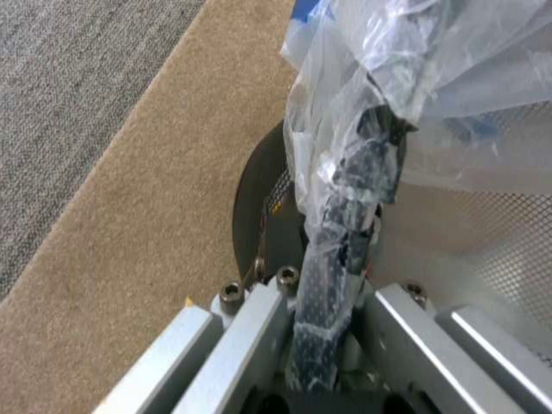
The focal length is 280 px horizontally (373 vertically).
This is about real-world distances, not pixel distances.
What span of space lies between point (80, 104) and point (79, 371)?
0.262 metres

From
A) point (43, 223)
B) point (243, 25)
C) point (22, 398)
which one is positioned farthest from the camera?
point (243, 25)

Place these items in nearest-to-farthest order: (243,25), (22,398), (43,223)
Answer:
(22,398) → (43,223) → (243,25)

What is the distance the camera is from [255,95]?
41.2 cm

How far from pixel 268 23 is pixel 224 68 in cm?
9.3

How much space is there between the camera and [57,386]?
314mm

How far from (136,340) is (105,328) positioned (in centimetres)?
3.8

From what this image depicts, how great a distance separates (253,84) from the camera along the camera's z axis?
415mm

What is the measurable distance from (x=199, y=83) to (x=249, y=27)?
0.107m

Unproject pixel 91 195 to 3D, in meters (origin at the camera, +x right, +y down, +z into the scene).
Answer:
(-0.236, -0.013, 0.357)

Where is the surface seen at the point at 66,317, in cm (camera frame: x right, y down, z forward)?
(-24.7, 9.6, 32.8)

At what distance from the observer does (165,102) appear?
39.3cm

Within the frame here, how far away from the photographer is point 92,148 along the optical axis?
0.376 metres

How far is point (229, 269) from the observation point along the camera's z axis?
360 millimetres

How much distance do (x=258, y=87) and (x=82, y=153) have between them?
0.250m

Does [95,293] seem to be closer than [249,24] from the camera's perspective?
Yes

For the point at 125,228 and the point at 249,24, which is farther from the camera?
the point at 249,24

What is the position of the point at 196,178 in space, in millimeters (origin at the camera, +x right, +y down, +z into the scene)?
(-107, -31, 377)

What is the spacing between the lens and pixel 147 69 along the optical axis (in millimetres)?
407

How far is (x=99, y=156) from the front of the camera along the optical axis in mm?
375

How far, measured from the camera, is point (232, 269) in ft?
1.181

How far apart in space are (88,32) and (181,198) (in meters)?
0.242
